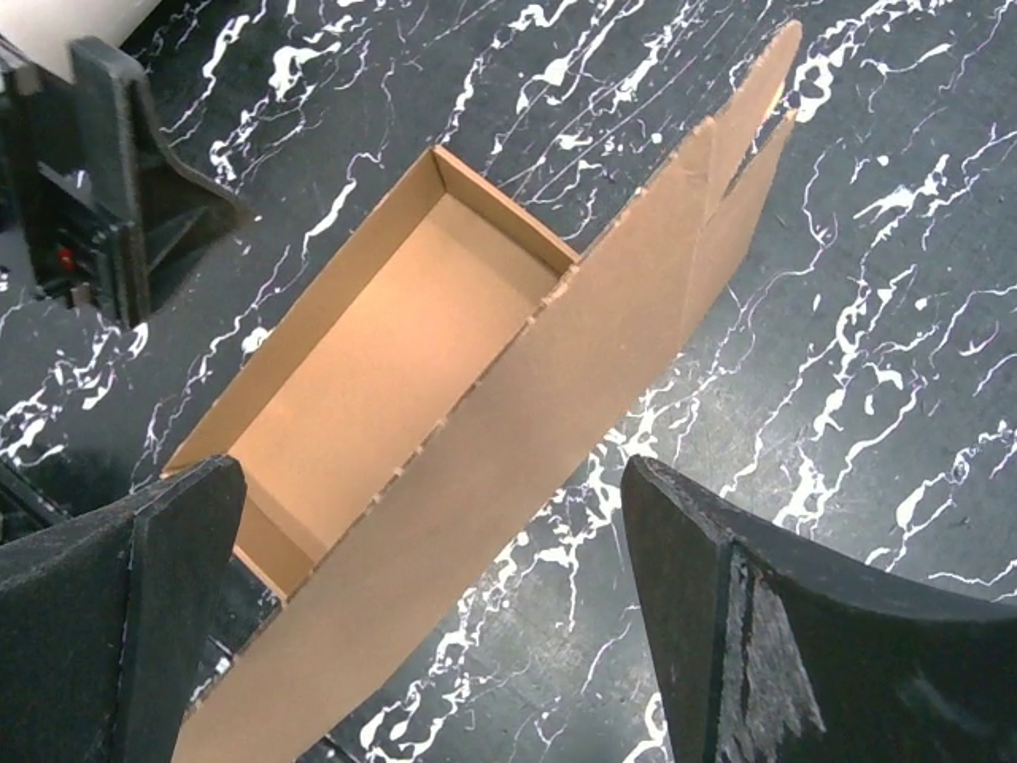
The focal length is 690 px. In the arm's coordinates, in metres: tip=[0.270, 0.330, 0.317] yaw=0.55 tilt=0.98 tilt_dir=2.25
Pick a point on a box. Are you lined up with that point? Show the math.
Box: pixel (464, 350)
Going straight down, the gripper lands at: (536, 456)
Offset right in the picture ≈ -0.045 m
Offset up in the picture ≈ 0.070 m
Picture right, in the arm's axes = (cos(yaw), sin(yaw)) = (cos(0.55), sin(0.55)) = (0.853, 0.523)
Picture up, in the arm's axes = (-sin(yaw), cos(yaw)) = (-0.523, 0.853)
Move = offset right × picture right + offset up × picture up = -0.045 × (0.853, 0.523) + 0.070 × (-0.523, 0.853) = (-0.075, 0.036) m
New position = tip + move = (0.270, 0.330) + (-0.075, 0.036) = (0.195, 0.366) m
Length of the move = √((-0.075)² + 0.036²) = 0.083 m
Lined up (within 0.02 m)? 0.083 ≥ 0.02, so no
